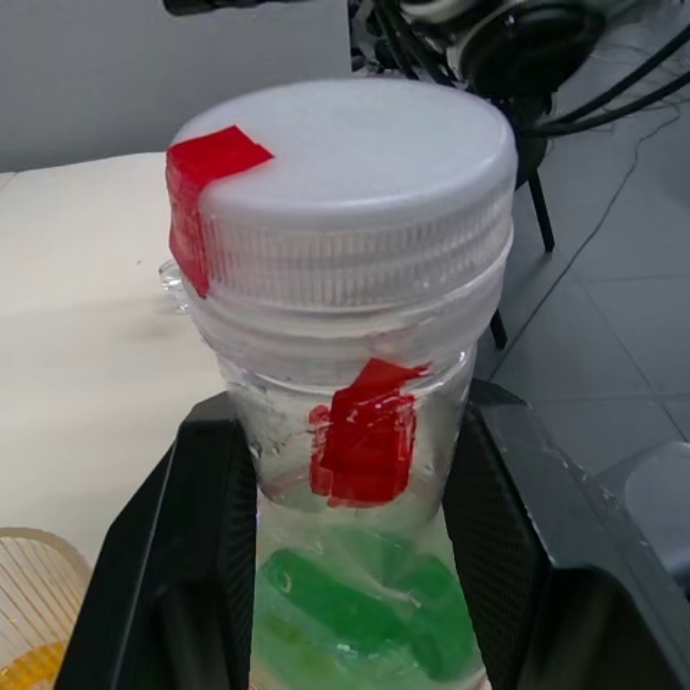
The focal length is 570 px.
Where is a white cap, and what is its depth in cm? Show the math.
Position in the image: (367, 144)
Opposite edges: (206, 238), (511, 210)
Span in the image = sqrt((511 - 206)^2 + (238 - 210)^2) = 306 px
Real span: about 3.2 cm
Depth = focal length * real span / span in the image = 570 * 3.2 / 306 = 6.0 cm
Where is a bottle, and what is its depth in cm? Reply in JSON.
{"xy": [383, 286], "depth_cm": 5.5}
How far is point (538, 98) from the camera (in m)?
0.26
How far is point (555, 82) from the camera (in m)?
0.25
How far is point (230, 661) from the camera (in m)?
0.07
